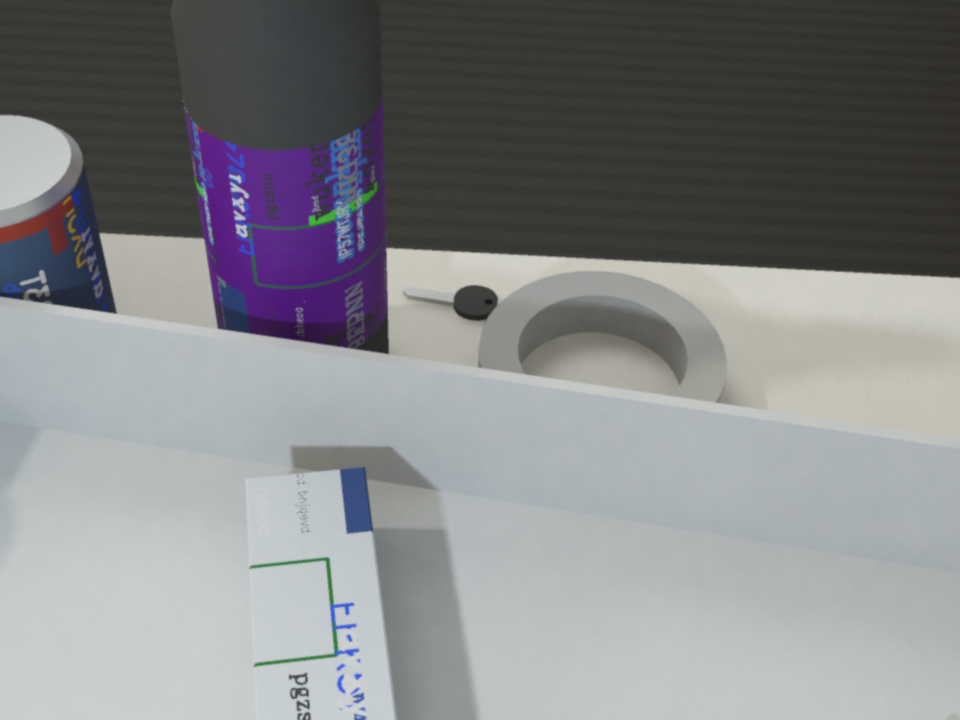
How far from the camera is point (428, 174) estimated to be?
7.003 ft

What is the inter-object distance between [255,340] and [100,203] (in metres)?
1.621

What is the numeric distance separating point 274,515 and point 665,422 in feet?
0.502

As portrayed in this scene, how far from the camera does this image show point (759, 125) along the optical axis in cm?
225.5

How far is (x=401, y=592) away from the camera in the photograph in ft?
1.759

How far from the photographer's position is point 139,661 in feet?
1.675

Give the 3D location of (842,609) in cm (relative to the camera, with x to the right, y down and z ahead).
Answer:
(14.3, 9.9, 53.6)

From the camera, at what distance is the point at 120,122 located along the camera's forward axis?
2.209 meters

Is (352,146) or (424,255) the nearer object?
(352,146)

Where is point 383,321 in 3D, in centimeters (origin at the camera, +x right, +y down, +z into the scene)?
(-4.2, -1.7, 59.4)

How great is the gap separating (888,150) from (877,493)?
1.808 meters

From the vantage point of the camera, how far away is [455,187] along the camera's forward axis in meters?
2.113

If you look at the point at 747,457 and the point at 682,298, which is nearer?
the point at 747,457

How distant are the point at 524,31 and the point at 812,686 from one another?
2057 mm

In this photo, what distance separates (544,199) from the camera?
2.098 meters

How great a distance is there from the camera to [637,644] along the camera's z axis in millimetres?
522

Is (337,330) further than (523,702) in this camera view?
Yes

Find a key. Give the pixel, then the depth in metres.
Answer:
(461,301), 0.656 metres
